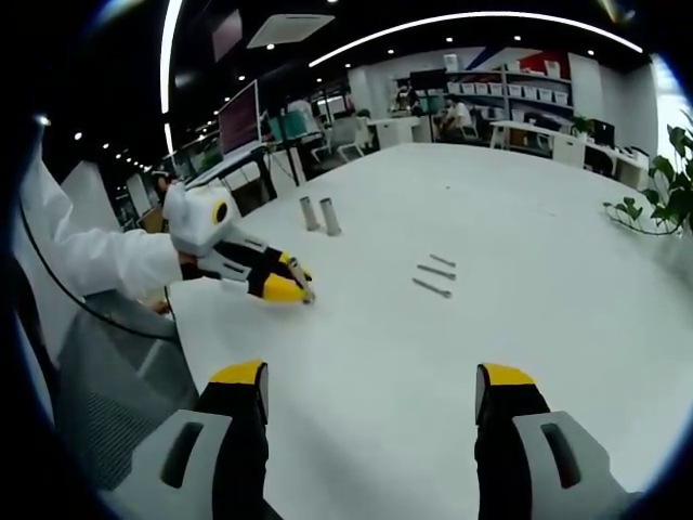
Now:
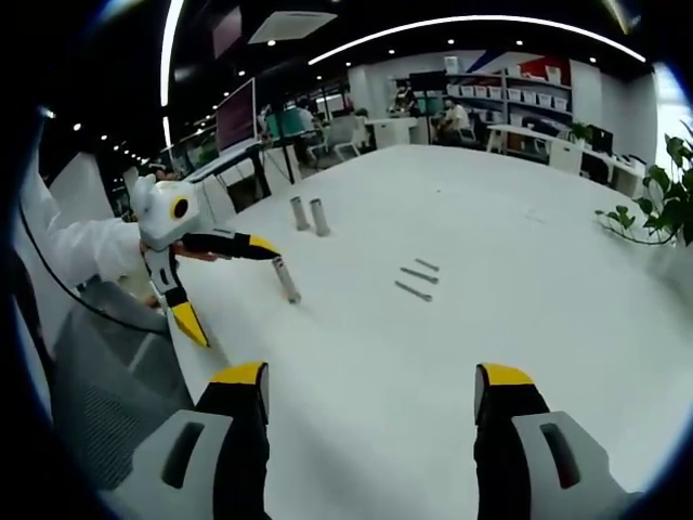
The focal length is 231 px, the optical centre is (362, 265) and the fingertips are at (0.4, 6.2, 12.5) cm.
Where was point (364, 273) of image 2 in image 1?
[379, 271]
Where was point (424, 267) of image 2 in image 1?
[440, 263]
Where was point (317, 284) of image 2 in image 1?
[332, 284]
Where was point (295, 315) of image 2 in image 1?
[308, 316]
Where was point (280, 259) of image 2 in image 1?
[294, 260]
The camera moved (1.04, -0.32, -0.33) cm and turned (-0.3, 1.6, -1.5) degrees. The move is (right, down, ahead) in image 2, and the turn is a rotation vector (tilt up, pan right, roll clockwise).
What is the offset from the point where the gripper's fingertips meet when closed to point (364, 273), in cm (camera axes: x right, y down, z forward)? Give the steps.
In image 1: (379, 271)
Lens distortion: small
Without the rotation = (379, 271) rotated by (0.3, -1.6, 1.5) degrees = (372, 270)
Parallax in x = 372 - 364 = 8 px, too small to triangulate
Estimated depth ≈ 30.6 cm
Right of the camera = (x - centre x) × depth / focal length = (364 - 362) × 30.6 / 231 = 0.3 cm
Down from the camera = (y - centre y) × depth / focal length = (273 - 265) × 30.6 / 231 = 1.1 cm
Offset = (right, down, depth) - fingertips = (0.3, 1.1, 30.6) - (0.4, 6.2, 12.5) = (-0.1, -5.1, 18.1) cm
Between the fingers? no
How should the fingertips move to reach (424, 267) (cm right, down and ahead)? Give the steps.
In image 1: (440, 263)
Lens distortion: small
Without the rotation = (440, 263) rotated by (0.3, -1.6, 1.5) degrees = (433, 264)
Parallax in x = 433 - 424 = 9 px, too small to triangulate
Estimated depth ≈ 29.8 cm
Right of the camera ≈ 8.3 cm
Down from the camera ≈ 0.2 cm
Offset = (right, down, depth) - fingertips = (8.3, 0.2, 29.8) - (0.4, 6.2, 12.5) = (7.9, -6.0, 17.3) cm
Between the fingers? no
